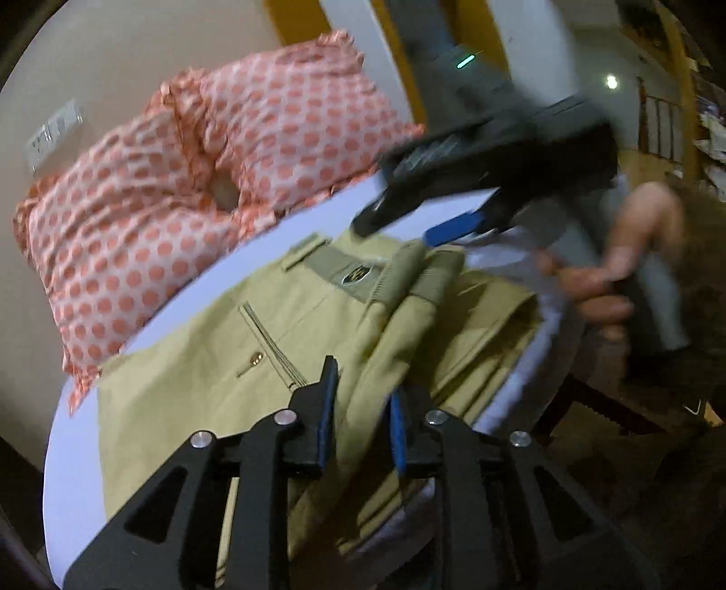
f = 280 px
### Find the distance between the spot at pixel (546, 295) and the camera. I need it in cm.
15

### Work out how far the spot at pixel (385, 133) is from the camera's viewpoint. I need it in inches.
19

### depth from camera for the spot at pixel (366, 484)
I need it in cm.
10

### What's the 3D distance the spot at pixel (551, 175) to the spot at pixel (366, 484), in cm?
16

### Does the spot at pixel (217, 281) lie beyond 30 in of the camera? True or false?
False.

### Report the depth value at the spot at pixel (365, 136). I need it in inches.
19

